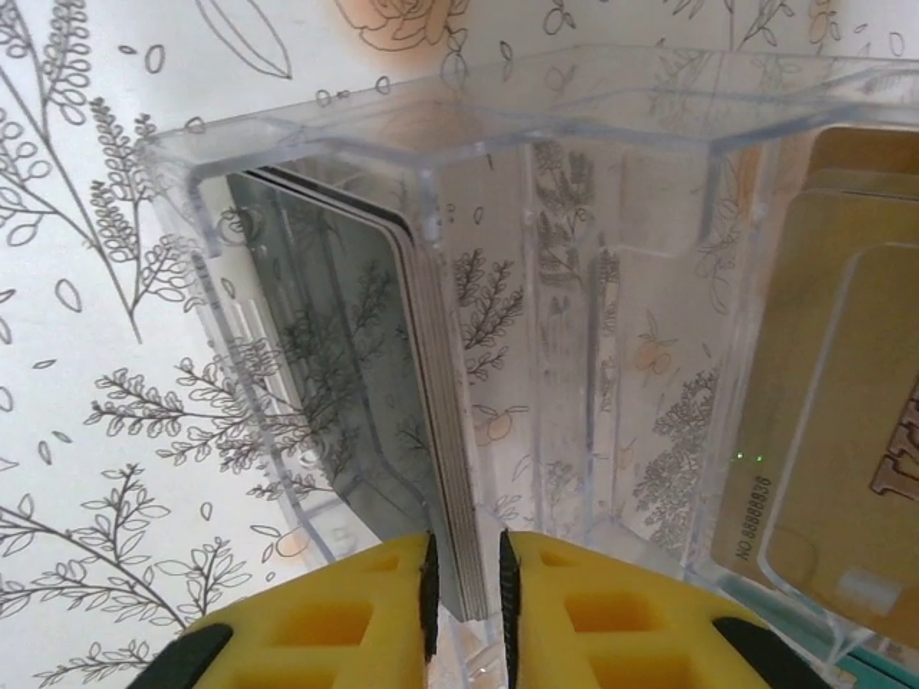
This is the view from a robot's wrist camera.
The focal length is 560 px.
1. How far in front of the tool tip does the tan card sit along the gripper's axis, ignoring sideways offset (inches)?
Approximately 0.2 inches.
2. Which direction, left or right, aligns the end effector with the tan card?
Right.
